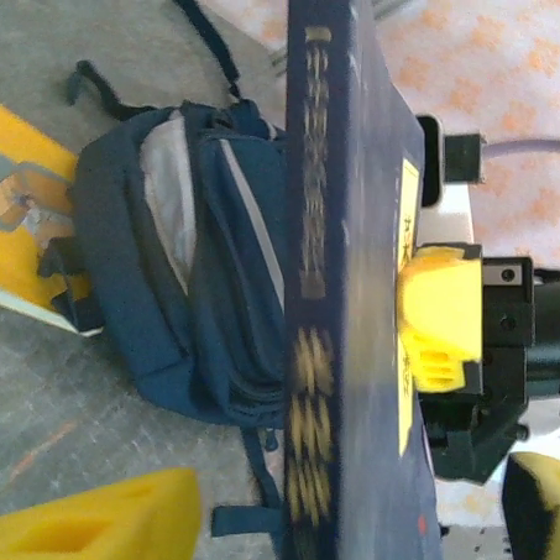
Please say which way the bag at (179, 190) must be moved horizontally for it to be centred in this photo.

right

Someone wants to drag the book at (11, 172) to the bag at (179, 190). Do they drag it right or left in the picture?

right

